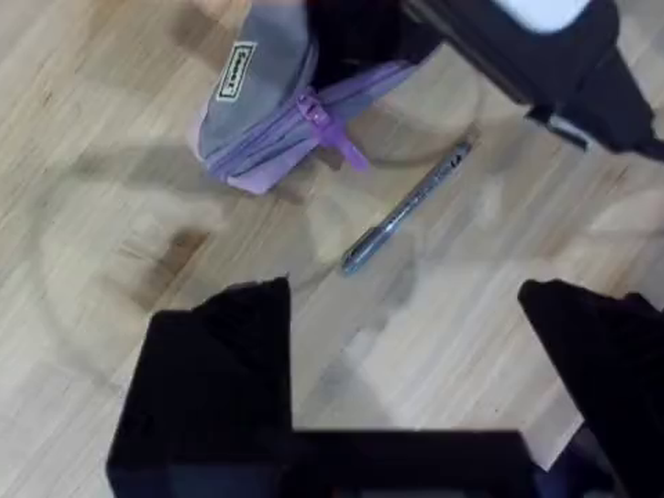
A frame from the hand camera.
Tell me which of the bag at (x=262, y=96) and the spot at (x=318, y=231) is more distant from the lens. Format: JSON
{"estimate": "spot at (x=318, y=231)"}

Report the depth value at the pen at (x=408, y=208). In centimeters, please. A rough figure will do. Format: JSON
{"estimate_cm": 40}

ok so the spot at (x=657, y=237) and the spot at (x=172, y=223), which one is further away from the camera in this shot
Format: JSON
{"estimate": "spot at (x=657, y=237)"}

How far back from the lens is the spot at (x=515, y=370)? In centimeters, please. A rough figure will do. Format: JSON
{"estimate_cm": 44}

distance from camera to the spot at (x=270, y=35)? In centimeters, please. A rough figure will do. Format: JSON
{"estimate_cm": 31}

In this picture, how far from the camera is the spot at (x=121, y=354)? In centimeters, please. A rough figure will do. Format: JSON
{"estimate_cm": 36}

